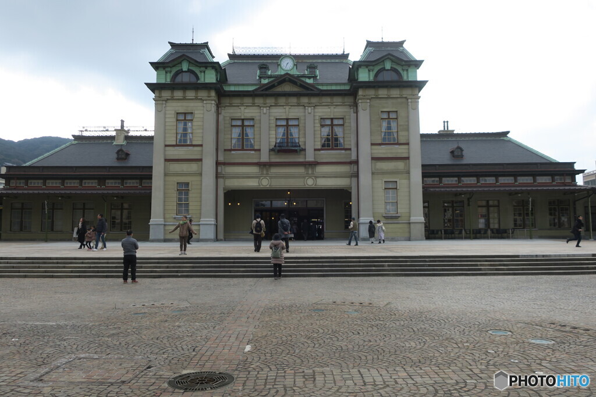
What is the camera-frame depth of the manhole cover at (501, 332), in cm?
676.2
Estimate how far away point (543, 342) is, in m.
6.250
